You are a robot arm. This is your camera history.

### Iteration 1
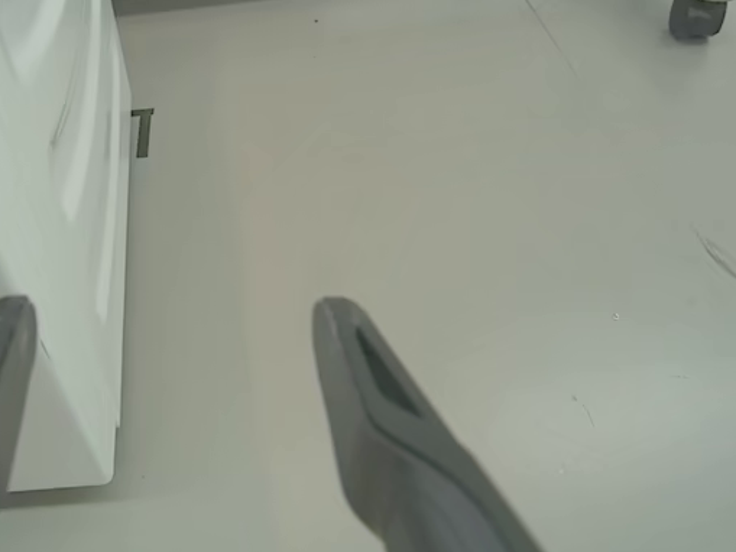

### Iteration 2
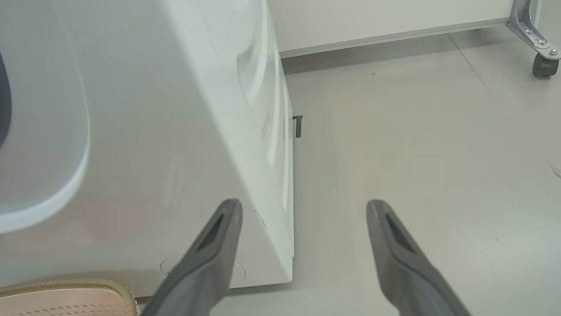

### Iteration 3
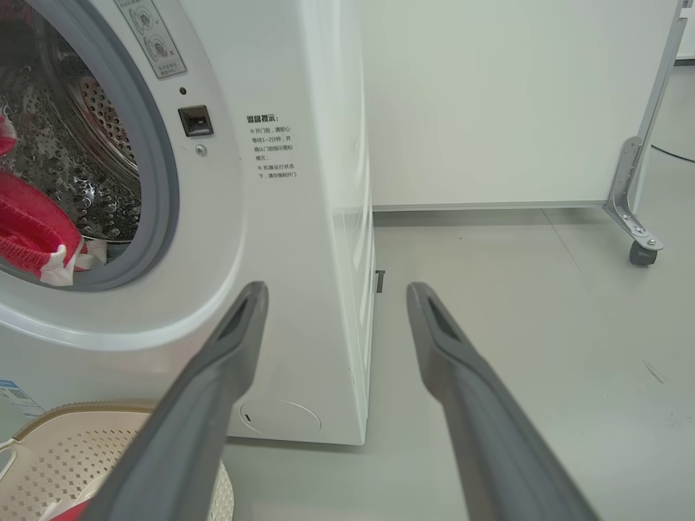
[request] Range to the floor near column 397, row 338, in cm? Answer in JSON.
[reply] {"estimate_cm": 65.6}
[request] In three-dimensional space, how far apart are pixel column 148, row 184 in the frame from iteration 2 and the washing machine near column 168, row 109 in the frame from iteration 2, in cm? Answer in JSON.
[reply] {"estimate_cm": 8.6}
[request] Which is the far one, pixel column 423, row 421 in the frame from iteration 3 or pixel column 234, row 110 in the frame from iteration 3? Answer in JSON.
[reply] {"estimate": "pixel column 423, row 421 in the frame from iteration 3"}
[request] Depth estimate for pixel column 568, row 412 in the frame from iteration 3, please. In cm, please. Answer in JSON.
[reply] {"estimate_cm": 51.5}
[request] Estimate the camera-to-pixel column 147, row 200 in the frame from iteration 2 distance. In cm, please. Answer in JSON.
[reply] {"estimate_cm": 30.7}
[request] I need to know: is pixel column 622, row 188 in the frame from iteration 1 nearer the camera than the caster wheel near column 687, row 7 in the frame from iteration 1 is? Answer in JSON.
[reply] {"estimate": true}
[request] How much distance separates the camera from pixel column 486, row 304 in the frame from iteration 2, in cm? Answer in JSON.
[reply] {"estimate_cm": 37.3}
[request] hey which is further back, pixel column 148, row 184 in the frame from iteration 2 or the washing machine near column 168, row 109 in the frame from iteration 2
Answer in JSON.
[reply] {"estimate": "pixel column 148, row 184 in the frame from iteration 2"}
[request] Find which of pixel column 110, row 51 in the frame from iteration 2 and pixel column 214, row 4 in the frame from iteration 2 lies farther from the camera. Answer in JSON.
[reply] {"estimate": "pixel column 214, row 4 in the frame from iteration 2"}
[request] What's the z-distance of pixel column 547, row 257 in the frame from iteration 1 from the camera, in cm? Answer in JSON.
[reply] {"estimate_cm": 60.4}
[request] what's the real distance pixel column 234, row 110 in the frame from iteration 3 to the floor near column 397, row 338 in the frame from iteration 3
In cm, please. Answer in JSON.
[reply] {"estimate_cm": 51.4}
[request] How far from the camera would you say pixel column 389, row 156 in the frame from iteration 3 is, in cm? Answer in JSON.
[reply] {"estimate_cm": 82.7}
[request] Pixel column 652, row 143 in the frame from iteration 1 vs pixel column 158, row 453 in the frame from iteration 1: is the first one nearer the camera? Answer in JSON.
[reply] {"estimate": false}
